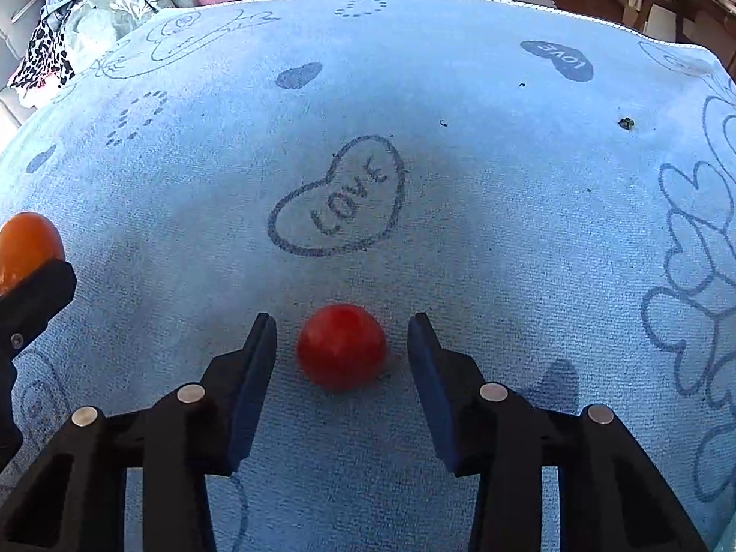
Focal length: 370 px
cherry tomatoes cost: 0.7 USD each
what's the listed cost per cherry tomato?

0.7 USD each

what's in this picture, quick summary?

A black gripper's open jaws sit on either side of a small round red object on a blue cloth printed with hearts, with an orange object by another black piece at the left edge.

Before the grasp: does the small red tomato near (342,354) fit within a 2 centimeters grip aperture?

No.

